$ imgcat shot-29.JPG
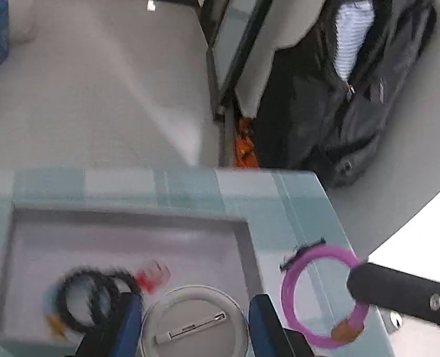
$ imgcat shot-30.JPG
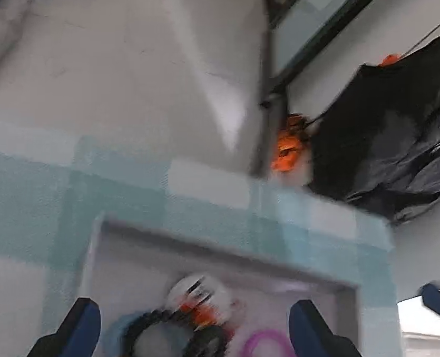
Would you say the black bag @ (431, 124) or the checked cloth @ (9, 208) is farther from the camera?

the black bag

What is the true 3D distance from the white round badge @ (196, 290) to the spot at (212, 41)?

118.7 cm

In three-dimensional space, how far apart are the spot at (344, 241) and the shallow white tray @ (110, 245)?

24.4 cm

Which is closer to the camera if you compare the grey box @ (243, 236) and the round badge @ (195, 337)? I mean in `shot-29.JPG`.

the round badge

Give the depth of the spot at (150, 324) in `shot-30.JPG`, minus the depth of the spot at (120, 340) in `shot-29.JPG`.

8.8 cm

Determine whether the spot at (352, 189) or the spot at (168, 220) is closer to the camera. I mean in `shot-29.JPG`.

the spot at (168, 220)

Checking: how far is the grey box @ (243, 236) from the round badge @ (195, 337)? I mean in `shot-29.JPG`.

14.6 cm

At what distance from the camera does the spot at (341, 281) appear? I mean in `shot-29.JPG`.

32.0 cm

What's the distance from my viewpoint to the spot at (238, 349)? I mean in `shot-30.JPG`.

20.3 cm

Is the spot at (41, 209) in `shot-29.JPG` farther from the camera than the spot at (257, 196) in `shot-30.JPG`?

nope

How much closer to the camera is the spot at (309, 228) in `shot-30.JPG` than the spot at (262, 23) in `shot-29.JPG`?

60.2 cm

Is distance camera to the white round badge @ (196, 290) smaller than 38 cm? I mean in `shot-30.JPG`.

yep

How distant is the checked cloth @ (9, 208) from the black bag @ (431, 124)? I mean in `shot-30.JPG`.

44.3 cm

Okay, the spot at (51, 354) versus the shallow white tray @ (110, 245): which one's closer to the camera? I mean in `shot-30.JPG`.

the spot at (51, 354)

